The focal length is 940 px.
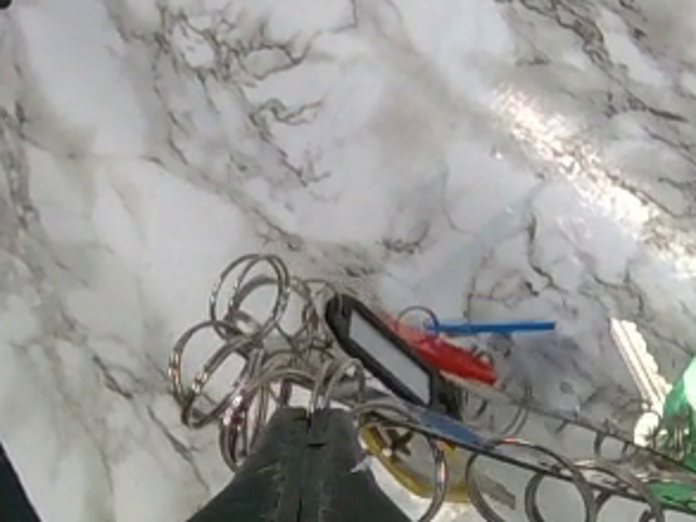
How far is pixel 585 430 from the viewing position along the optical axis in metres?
0.303

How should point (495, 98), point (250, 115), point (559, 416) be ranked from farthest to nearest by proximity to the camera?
point (250, 115) > point (495, 98) > point (559, 416)

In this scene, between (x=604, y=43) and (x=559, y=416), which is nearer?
(x=559, y=416)

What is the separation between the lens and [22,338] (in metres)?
0.440

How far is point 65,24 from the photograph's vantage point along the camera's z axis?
18.82 inches

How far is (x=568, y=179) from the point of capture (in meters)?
0.329

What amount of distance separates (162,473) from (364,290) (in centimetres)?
11.6

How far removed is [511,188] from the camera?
1.111ft

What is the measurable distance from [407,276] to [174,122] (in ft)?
0.469

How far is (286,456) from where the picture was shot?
0.117 m

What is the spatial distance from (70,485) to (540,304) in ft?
0.729

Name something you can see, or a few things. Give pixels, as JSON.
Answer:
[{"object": "black key", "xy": [381, 354]}]

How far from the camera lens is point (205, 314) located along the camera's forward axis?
1.287 feet

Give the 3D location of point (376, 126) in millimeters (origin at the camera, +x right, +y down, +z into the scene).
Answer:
(11, -53, 373)

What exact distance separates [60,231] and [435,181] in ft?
0.633

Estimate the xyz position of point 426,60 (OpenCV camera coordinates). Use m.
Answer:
(0.031, -0.078, 0.369)

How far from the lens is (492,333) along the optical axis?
0.326 meters

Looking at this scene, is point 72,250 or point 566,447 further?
point 72,250
